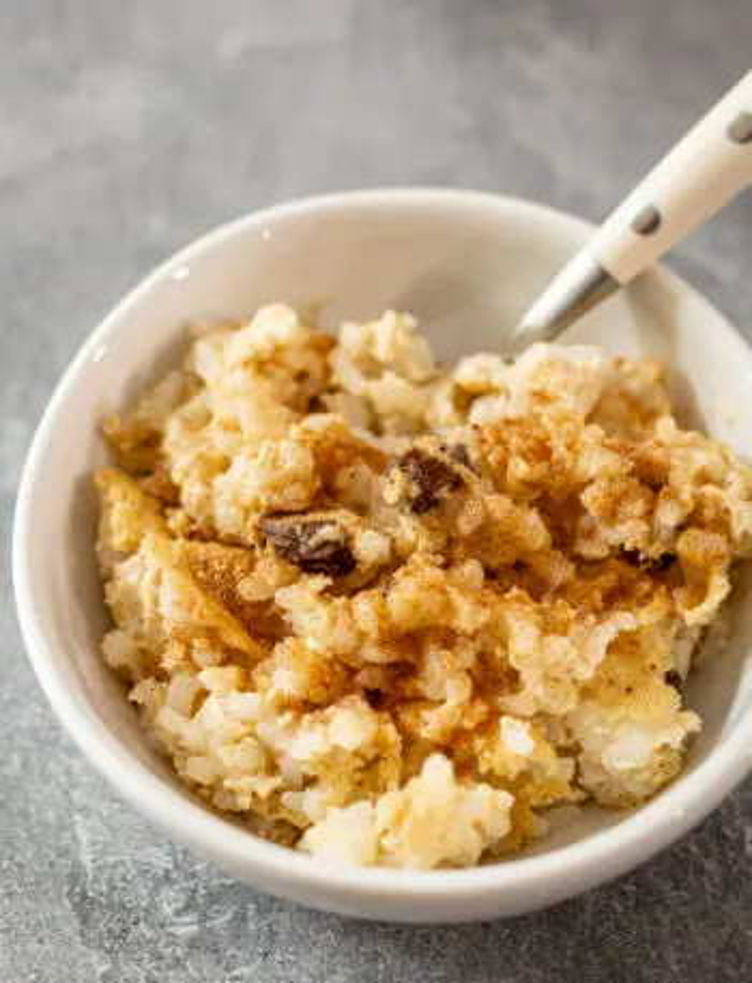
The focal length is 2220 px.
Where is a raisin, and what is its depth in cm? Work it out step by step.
Position in the image: (310, 545)
Opposite edges: (261, 523), (355, 562)
Span in the image = sqrt((355 - 261)^2 + (562 - 523)^2) = 102 px
True span ≈ 1.5 cm
Distance from the camera = focal length * true span / span in the image = 2220 * 1.5 / 102 = 32.6 cm
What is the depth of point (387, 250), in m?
0.39
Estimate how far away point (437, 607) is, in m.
0.32
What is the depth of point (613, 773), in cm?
31.9
